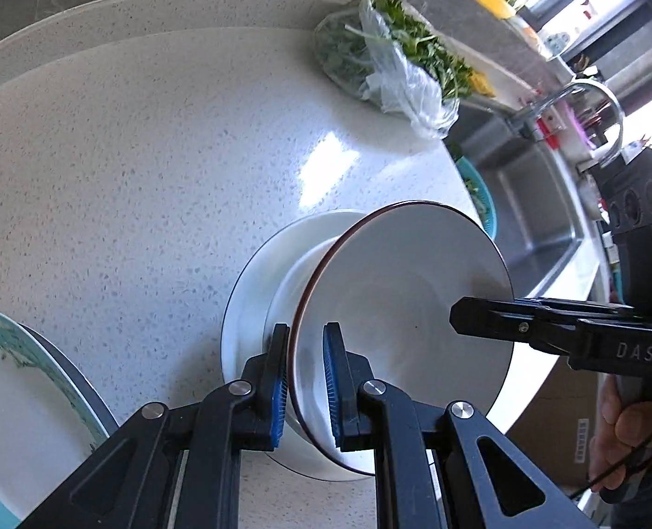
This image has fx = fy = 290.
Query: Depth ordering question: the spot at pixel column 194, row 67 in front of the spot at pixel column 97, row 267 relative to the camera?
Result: No.
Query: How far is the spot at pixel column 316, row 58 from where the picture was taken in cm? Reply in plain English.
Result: The distance from the camera to the spot at pixel column 316, row 58 is 32.4 centimetres.
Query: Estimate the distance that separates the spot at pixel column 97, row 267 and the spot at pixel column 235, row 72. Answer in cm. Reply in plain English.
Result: As the crow flies, the spot at pixel column 97, row 267 to the spot at pixel column 235, row 72 is 25.6 centimetres.
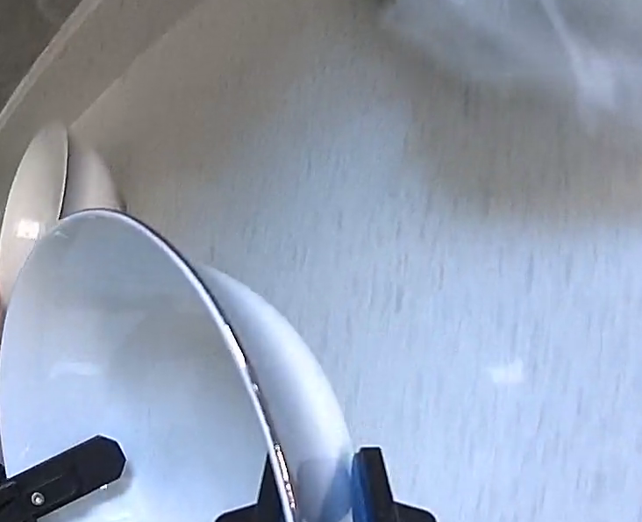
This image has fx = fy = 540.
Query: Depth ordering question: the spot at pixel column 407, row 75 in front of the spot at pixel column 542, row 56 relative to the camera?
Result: No.
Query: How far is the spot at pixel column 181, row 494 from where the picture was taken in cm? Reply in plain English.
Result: The distance from the camera to the spot at pixel column 181, row 494 is 18.1 centimetres.
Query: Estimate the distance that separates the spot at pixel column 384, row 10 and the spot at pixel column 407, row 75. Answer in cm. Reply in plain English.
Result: As the crow flies, the spot at pixel column 384, row 10 to the spot at pixel column 407, row 75 is 4.0 centimetres.
